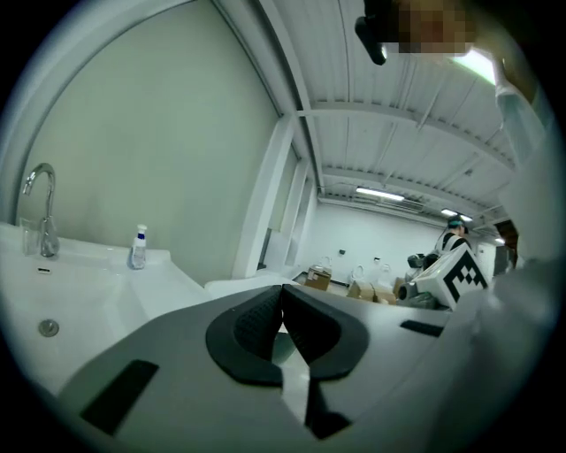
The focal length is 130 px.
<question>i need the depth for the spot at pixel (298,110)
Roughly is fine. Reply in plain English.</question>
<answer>From the viewpoint of this photo, the spot at pixel (298,110) is 5 feet away.</answer>
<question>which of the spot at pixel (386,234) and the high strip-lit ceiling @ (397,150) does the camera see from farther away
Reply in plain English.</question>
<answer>Checking the spot at pixel (386,234) against the high strip-lit ceiling @ (397,150), the farther from the camera turns out to be the spot at pixel (386,234).</answer>
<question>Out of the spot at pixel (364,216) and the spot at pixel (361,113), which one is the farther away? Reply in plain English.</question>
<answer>As for the spot at pixel (364,216) and the spot at pixel (361,113), the farther away is the spot at pixel (364,216).</answer>
